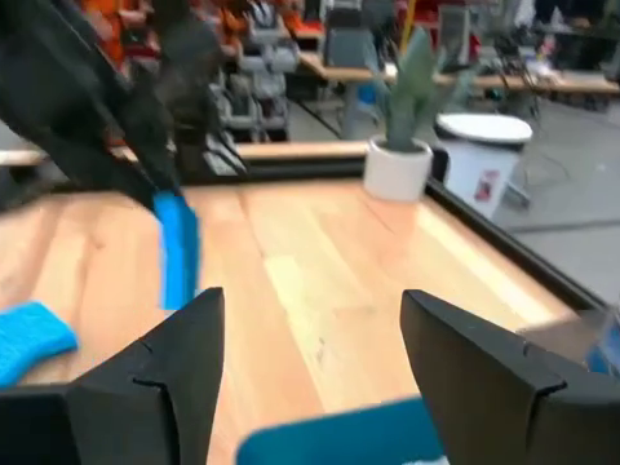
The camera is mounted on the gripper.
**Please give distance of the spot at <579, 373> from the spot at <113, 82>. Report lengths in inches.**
about 10.0 inches

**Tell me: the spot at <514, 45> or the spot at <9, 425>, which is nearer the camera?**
the spot at <9, 425>

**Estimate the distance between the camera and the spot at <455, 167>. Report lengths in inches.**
about 83.7 inches

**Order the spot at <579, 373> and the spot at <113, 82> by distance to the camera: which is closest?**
the spot at <579, 373>

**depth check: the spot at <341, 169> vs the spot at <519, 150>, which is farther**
the spot at <519, 150>

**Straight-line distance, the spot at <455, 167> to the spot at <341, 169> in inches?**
about 62.3 inches

